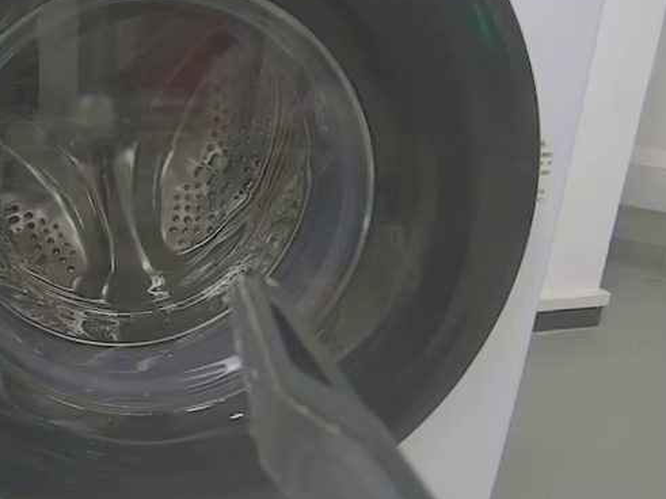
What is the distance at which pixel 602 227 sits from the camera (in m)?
1.450

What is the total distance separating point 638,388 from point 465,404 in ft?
2.549

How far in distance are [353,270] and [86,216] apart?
0.657 ft

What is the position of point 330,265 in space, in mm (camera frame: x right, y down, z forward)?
(-3, 12, 529)

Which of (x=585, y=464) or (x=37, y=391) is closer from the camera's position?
(x=37, y=391)

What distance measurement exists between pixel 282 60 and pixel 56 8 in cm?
15.4

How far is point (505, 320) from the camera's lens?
59.7 cm

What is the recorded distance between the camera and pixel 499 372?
617 mm

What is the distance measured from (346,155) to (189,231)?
0.129 meters

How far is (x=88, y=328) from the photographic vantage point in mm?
510

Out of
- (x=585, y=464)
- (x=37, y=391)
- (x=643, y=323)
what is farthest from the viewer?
(x=643, y=323)

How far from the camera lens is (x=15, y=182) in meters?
0.438

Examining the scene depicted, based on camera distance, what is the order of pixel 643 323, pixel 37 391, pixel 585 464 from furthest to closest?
pixel 643 323 > pixel 585 464 > pixel 37 391

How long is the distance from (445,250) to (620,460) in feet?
2.419

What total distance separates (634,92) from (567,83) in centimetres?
91.6

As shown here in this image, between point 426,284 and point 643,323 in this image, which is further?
point 643,323

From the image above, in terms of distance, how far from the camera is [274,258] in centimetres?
54.3

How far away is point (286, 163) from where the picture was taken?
510mm

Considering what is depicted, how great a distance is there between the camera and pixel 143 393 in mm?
514

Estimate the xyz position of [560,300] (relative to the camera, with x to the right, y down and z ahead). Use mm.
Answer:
(415, 98, 1466)

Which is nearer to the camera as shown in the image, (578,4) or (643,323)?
(578,4)

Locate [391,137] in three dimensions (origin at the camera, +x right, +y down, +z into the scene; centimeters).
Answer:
(3.6, -7.4, 47.7)

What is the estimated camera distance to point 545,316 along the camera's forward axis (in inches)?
56.82
